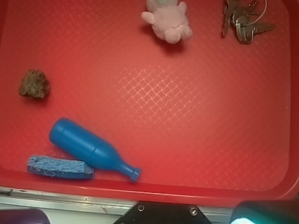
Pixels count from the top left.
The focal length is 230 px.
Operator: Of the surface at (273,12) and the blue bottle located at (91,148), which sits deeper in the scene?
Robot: The farther one is the surface at (273,12).
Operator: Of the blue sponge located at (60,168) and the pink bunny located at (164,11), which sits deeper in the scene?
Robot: The farther one is the pink bunny.
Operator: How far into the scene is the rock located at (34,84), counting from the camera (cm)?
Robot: I'd say 27.4 cm.
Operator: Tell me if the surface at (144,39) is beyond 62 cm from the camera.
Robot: no
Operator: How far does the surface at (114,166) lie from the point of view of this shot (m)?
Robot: The depth is 0.267 m.
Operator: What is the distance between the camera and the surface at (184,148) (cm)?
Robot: The depth is 29.0 cm.
